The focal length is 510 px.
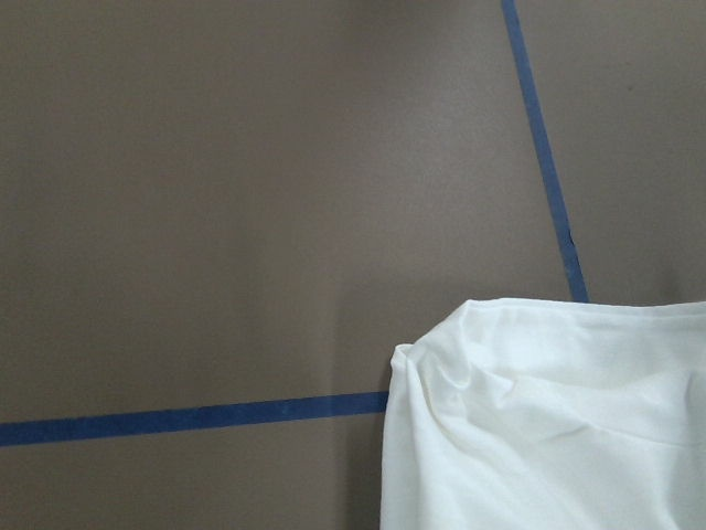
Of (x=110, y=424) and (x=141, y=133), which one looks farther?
(x=141, y=133)

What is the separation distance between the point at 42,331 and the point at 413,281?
184 millimetres

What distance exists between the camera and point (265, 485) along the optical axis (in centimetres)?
23.5

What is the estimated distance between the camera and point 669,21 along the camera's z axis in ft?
1.194

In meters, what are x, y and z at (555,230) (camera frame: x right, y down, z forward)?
(0.117, -0.022, 0.298)

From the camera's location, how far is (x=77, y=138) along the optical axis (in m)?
0.274

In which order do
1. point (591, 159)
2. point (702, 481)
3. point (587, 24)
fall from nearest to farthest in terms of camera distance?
point (702, 481)
point (591, 159)
point (587, 24)

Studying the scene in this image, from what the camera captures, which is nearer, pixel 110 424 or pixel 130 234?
pixel 110 424

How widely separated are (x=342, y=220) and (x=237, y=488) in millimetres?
143

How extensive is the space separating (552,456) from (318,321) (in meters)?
0.132

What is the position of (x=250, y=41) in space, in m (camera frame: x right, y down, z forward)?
(-0.062, -0.136, 0.309)

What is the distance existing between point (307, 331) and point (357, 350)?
0.090 ft

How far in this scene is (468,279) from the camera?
28.1cm

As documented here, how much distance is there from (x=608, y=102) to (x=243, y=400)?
0.291 metres

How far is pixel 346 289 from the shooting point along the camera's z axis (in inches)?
10.60

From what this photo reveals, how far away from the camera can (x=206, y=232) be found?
26.8cm

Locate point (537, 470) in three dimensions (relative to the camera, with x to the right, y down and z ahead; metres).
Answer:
(0.088, 0.097, 0.246)

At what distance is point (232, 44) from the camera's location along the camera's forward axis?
0.306m

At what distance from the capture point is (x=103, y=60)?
291mm

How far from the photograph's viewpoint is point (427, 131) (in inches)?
12.07

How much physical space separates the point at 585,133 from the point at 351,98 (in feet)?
0.489

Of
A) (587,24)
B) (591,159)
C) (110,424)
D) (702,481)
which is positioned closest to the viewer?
(110,424)

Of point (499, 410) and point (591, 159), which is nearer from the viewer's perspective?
point (499, 410)
